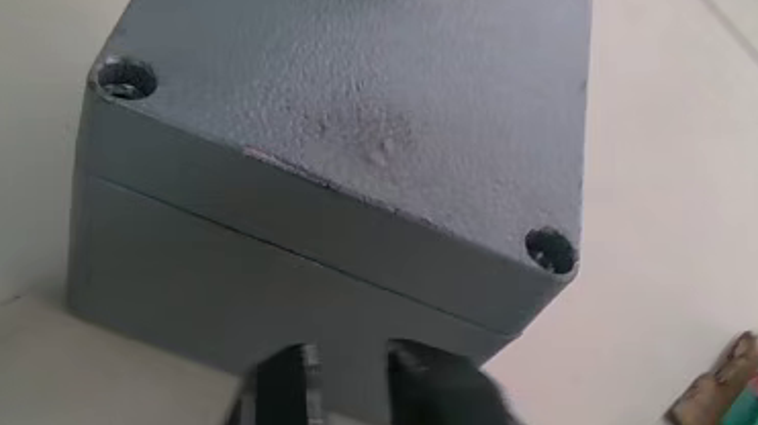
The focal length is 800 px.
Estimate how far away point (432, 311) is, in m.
0.12
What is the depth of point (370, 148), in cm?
11.2
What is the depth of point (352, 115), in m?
0.11
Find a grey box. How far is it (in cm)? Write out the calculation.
Location: (334, 135)
Endpoints: (104, 48), (579, 224)
Apparent size = sqrt((579 - 104)^2 + (224 - 48)^2) = 507 px
Actual size ≈ 7.2 cm
Distance from the camera = focal length * actual size / apparent size = 800 * 7.2 / 507 = 11.4 cm
